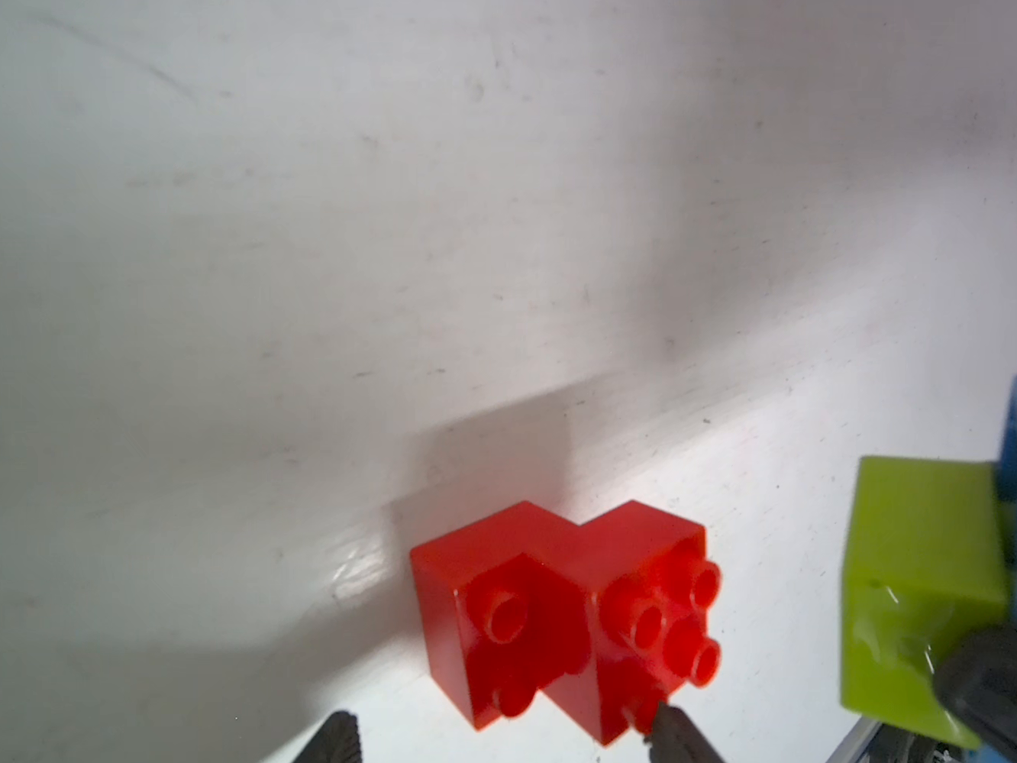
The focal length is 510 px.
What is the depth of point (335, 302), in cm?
8.7
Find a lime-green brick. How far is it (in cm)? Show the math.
Pixel: (924, 577)
Opposite edges: (909, 729), (941, 461)
Size in pixels = sqrt((941 - 909)^2 + (729 - 461)^2) = 270 px
Physical size: about 4.8 cm
Distance = focal length * physical size / size in pixels = 510 * 4.8 / 270 = 9.1 cm
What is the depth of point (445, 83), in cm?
9.0
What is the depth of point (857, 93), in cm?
17.0
